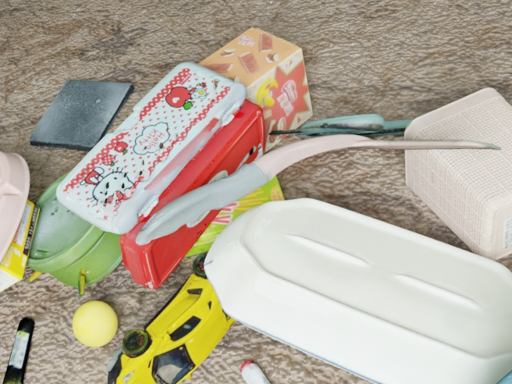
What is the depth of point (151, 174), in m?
0.612
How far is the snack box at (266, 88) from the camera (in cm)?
76.7
